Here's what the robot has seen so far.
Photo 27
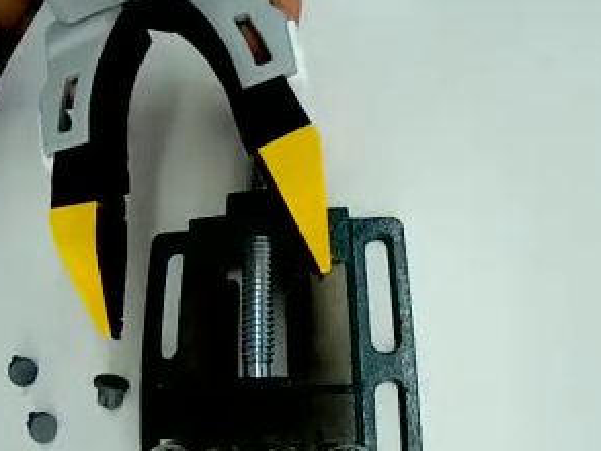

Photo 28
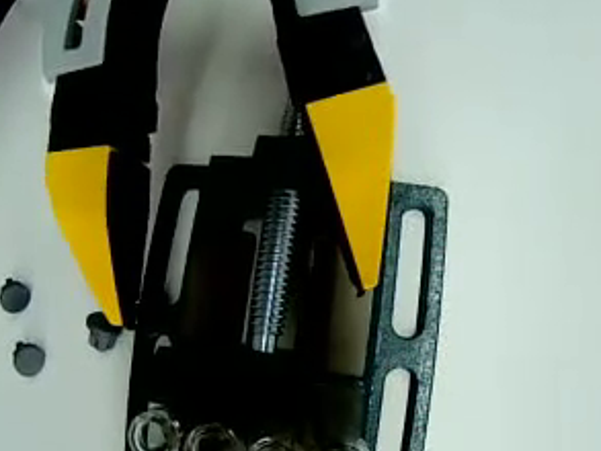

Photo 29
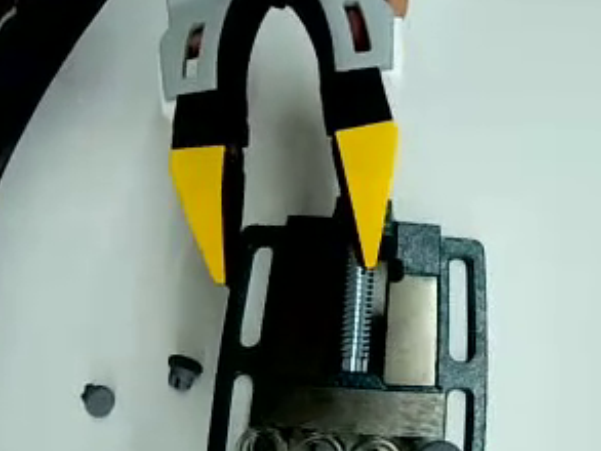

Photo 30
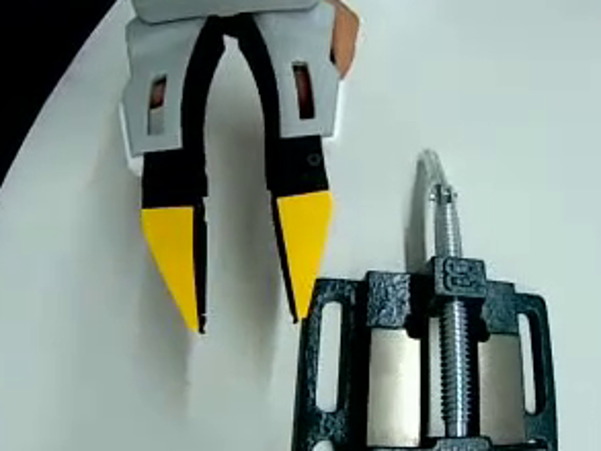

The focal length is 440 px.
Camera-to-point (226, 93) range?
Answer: 31.1 cm, roughly.
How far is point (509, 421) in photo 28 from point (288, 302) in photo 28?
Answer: That's roughly 11.2 cm.
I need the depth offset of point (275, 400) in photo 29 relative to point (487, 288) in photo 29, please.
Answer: About -5.5 cm.
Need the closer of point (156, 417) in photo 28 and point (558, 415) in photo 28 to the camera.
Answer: Point (156, 417) in photo 28 is closer to the camera.
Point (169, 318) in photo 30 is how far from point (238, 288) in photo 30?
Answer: Around 4.2 cm, point to point.
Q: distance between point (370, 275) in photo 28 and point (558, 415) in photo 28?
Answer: Just about 13.3 cm.
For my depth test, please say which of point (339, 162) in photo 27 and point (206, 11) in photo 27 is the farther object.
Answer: Point (339, 162) in photo 27 is the more distant one.
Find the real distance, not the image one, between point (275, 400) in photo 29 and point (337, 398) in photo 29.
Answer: About 2.5 cm, straight-line.
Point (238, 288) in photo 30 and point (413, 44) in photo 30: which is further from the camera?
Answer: point (413, 44) in photo 30
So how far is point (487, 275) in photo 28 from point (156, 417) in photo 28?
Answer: Best guess: 15.1 cm.
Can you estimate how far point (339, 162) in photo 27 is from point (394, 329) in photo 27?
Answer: My estimate is 10.0 cm.
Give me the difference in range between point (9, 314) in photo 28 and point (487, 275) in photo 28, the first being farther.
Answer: Around 2.8 cm, I think.
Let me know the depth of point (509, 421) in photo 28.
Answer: That's 16.2 cm.
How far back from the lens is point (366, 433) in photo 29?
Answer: It's 15.3 cm away.
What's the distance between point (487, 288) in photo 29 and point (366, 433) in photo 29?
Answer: That's roughly 11.2 cm.
